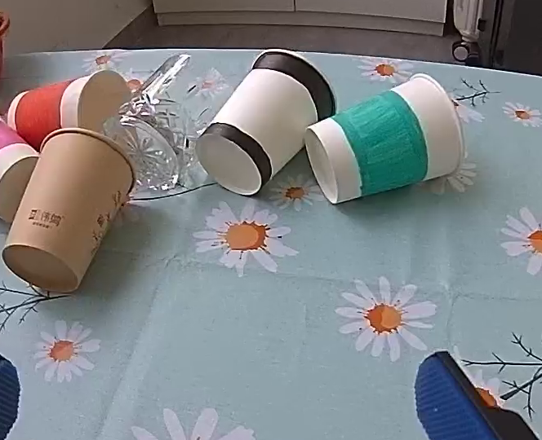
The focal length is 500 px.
Input: Judging by depth only, is the point at (133, 247) nearer to the viewer than the point at (55, 74)? Yes or no?
Output: Yes
Input: Estimate the camera's range to the point at (19, 289).
Output: Approximately 29.7 centimeters
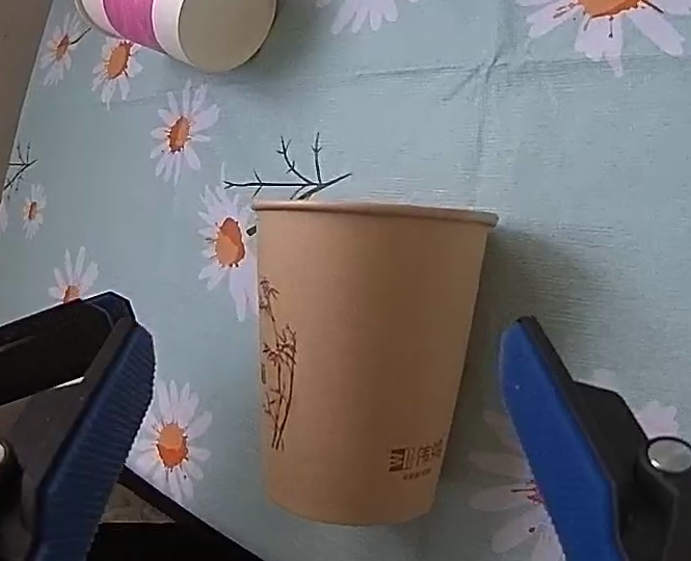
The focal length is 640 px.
Input: Judging by depth only, is the point at (239, 524) nearer to the viewer than the point at (457, 306)? Yes or no?
Output: No
Input: Estimate the camera's range to the point at (94, 33).
Output: Approximately 40.7 centimeters
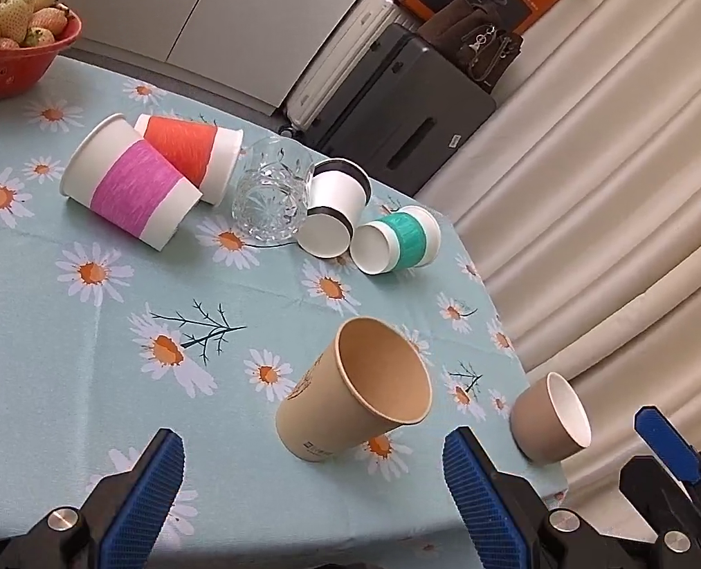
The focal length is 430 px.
Input: Judging by depth only, is the point at (307, 67) nearer to the viewer than the point at (43, 70)? Yes or no?
Output: No
Input: Estimate the camera's range to the point at (421, 567).
Output: Approximately 44.5 centimeters
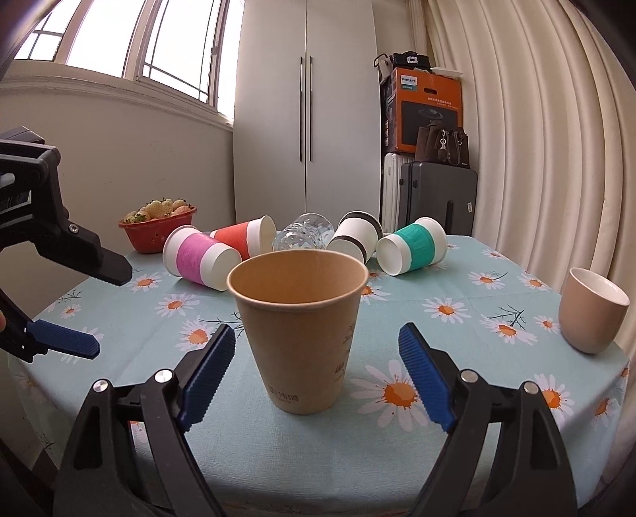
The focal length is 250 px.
Input: Judging by depth only, is the point at (304, 313) nearer to the viewer than the point at (281, 377)? Yes or no?
Output: Yes
Input: Estimate the camera's range to the point at (352, 92).
Output: Approximately 132.4 centimeters
